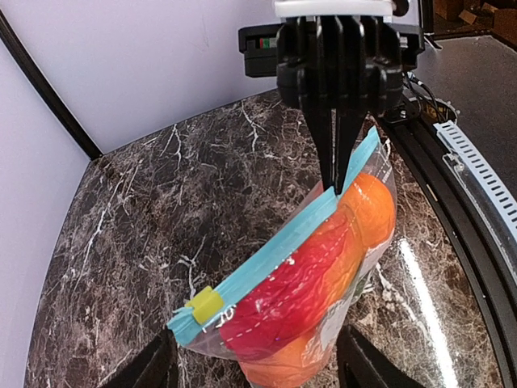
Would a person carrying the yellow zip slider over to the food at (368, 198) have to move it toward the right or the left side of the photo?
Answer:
right
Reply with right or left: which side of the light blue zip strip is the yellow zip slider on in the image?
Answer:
left
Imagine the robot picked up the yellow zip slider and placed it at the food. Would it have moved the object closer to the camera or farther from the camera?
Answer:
farther
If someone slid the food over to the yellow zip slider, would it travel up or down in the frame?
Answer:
down
